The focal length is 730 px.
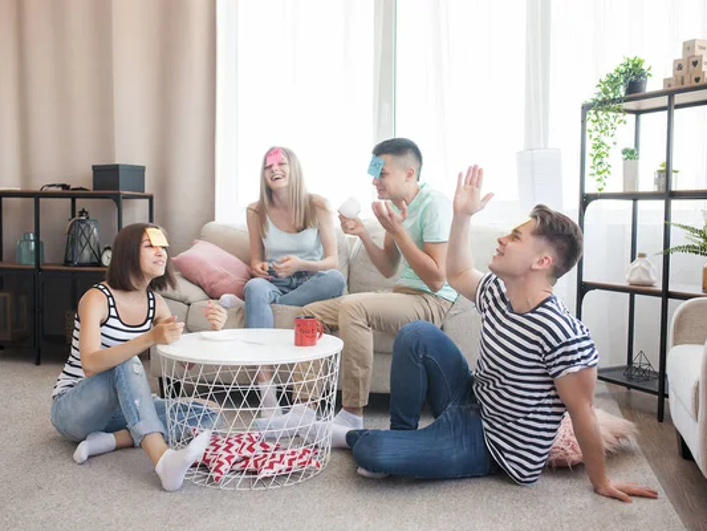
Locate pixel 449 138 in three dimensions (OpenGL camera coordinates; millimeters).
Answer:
(496, 658, -3778)

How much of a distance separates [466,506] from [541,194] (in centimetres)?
169

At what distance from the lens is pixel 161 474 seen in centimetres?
202

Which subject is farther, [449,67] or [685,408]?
[449,67]

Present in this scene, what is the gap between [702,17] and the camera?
338 centimetres

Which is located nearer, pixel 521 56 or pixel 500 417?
pixel 500 417

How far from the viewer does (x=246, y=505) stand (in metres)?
1.93

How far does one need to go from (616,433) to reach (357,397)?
0.88m

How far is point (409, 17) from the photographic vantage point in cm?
388

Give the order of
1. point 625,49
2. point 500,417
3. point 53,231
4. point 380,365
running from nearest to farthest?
1. point 500,417
2. point 380,365
3. point 625,49
4. point 53,231

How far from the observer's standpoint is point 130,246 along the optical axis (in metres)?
2.26

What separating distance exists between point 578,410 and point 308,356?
724 mm

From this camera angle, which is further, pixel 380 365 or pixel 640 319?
pixel 640 319

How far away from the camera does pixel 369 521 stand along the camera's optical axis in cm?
184

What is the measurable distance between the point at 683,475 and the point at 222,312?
1.51 metres

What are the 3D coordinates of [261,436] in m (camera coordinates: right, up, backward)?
(-0.29, -0.53, -2.29)

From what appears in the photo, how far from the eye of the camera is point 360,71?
394 centimetres

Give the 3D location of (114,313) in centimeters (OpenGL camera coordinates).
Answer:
(-74, -15, -226)

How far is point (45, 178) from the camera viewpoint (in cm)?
434

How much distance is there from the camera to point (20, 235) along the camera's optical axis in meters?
4.39

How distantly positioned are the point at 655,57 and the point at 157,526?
303 cm

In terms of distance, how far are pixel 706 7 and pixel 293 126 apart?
6.95 feet

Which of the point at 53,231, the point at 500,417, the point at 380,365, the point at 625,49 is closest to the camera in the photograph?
the point at 500,417
